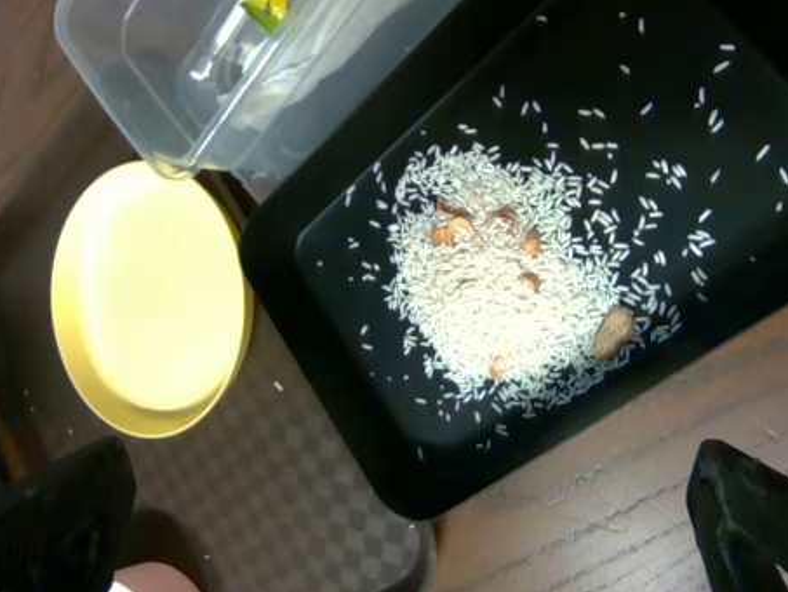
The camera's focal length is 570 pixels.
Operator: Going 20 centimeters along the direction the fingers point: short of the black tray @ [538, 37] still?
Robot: yes
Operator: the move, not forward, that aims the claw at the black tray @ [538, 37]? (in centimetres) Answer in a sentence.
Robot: The horizontal and vertical correction to target the black tray @ [538, 37] is 6.6 centimeters to the right and 6.5 centimeters up.
